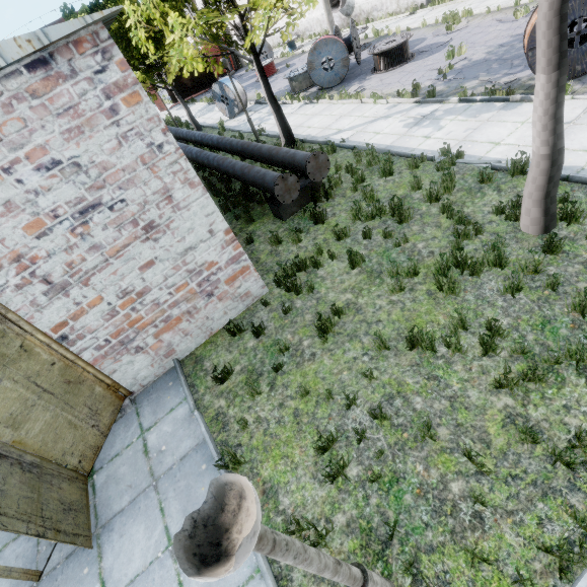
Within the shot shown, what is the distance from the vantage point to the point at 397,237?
6.84 m

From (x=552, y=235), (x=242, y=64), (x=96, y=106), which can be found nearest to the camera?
(x=96, y=106)

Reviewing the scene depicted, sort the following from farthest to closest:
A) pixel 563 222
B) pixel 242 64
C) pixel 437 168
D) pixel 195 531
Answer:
pixel 242 64, pixel 437 168, pixel 563 222, pixel 195 531

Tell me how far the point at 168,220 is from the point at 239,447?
3.83m

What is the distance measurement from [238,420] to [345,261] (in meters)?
3.79

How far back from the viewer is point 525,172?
6606mm

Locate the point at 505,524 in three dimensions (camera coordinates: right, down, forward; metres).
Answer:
(2.14, 2.33, 3.29)

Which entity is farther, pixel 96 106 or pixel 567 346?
pixel 96 106

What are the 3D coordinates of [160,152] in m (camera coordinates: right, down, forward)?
(-2.03, -2.16, 4.96)

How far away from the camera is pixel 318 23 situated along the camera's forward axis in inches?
1137

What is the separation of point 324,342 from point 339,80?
15.8 metres

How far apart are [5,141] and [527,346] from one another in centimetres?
722

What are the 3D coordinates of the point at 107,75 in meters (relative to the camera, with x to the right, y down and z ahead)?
(-2.44, -2.88, 4.26)

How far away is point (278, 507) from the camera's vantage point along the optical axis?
13.8 feet

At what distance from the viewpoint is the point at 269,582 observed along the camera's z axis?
3591 mm

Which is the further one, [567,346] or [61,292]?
[61,292]

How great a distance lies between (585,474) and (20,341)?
7387 millimetres

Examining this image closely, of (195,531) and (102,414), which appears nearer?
(195,531)

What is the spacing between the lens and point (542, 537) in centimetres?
313

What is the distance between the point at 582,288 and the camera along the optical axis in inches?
182

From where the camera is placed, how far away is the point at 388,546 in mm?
3520

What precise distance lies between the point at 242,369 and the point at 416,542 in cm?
359

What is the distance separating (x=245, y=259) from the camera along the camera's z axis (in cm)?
658
